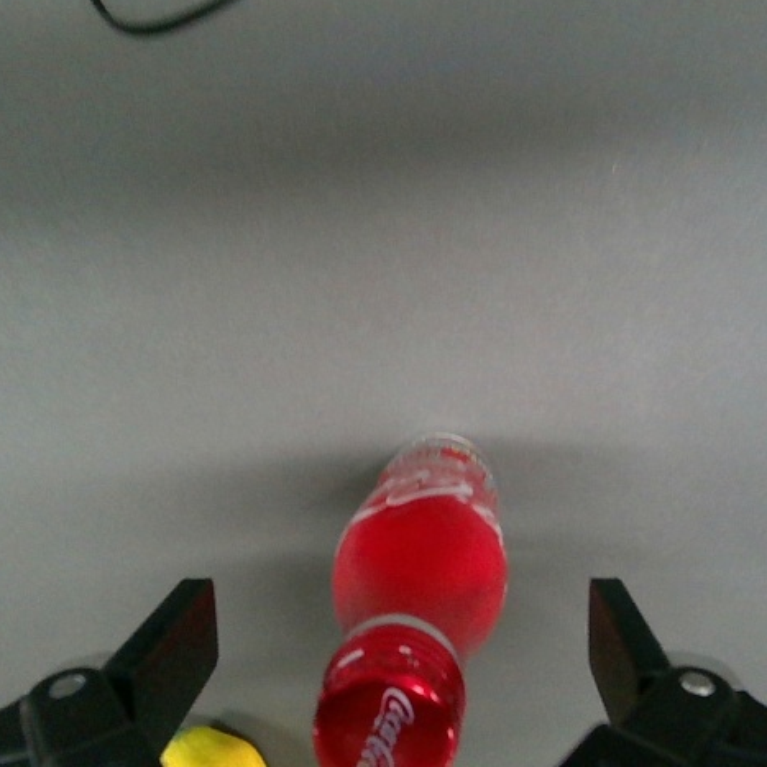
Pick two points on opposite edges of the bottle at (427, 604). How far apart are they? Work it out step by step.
Real span ≈ 4.4 cm
Opposite edges: (334, 593), (498, 614)
Span in pixels = sqrt((498 - 334)^2 + (614 - 593)^2) = 165 px
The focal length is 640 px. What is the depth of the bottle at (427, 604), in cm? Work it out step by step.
Depth = focal length * real span / span in pixels = 640 * 4.4 / 165 = 17.1 cm
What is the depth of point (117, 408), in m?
0.290
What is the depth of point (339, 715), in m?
0.111
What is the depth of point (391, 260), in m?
0.280
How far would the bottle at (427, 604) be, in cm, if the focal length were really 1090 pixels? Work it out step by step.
Depth = focal length * real span / span in pixels = 1090 * 4.4 / 165 = 29.1 cm
